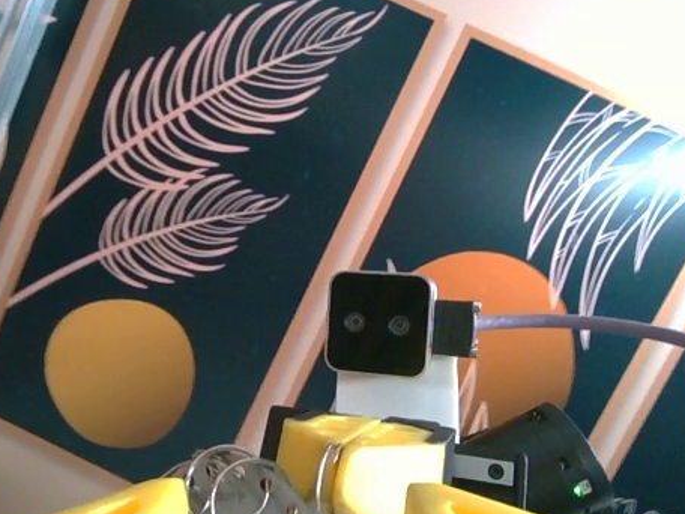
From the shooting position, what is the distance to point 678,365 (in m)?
0.667

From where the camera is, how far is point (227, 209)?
25.67 inches

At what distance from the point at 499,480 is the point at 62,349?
578mm

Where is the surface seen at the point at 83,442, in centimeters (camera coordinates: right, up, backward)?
(-30.4, -21.8, -66.1)

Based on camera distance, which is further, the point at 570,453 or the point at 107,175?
the point at 107,175

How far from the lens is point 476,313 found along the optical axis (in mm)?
249

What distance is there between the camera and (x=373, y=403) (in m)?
0.246

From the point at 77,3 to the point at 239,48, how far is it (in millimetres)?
186

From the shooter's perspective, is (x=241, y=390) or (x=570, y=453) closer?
(x=570, y=453)

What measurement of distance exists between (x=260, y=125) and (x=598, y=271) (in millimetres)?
395

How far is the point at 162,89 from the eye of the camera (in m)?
0.645

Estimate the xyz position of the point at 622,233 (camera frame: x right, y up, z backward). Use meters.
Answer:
(0.295, 0.024, -0.658)

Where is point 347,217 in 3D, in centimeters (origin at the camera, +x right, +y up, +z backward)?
(0.5, 4.3, -65.4)

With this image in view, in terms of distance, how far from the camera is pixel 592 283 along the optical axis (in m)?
0.660

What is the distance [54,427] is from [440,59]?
0.599 meters

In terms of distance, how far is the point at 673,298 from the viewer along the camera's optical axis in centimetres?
66.2

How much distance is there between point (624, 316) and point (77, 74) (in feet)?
2.135

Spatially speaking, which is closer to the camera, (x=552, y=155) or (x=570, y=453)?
(x=570, y=453)

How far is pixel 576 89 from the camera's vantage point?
2.132 ft

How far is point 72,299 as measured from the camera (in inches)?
25.74

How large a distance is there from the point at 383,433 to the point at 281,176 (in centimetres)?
49.8
